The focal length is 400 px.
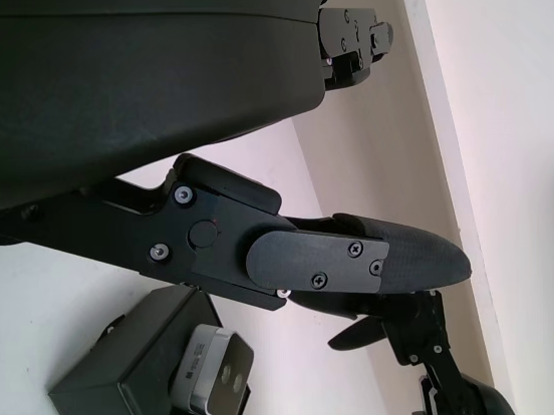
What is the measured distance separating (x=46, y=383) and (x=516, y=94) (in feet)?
1.49

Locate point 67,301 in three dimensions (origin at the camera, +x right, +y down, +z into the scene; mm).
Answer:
(-83, 37, 160)

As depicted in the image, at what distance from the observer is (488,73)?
39.2 cm

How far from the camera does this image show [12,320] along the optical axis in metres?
0.14

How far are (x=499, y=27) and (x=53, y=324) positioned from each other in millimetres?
439

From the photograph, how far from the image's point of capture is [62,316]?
156 mm

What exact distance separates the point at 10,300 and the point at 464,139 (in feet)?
1.39

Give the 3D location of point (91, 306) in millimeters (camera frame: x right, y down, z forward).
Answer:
(-78, 41, 169)

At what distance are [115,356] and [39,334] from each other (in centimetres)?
2.8

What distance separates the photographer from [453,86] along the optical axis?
402 millimetres

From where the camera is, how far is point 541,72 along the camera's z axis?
0.38 meters

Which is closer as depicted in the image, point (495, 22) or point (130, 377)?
point (130, 377)

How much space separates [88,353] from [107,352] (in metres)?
0.01

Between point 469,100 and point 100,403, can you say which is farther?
point 469,100

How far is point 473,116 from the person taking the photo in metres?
0.41

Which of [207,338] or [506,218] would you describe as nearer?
[207,338]

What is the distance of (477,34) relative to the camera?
380mm

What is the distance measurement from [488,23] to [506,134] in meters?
0.12

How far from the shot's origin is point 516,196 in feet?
1.43

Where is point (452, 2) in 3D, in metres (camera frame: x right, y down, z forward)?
(0.173, -0.203, 0.374)

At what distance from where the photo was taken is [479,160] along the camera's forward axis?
16.84 inches
